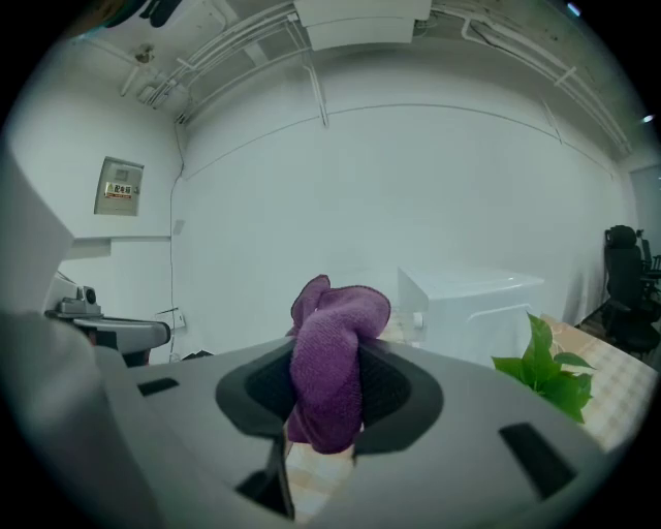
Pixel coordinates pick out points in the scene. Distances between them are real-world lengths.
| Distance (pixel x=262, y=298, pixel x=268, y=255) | 34 cm |
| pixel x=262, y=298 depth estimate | 114 cm |
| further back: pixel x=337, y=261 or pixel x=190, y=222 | Pixel x=190, y=222 |
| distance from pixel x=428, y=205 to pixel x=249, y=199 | 127 cm |
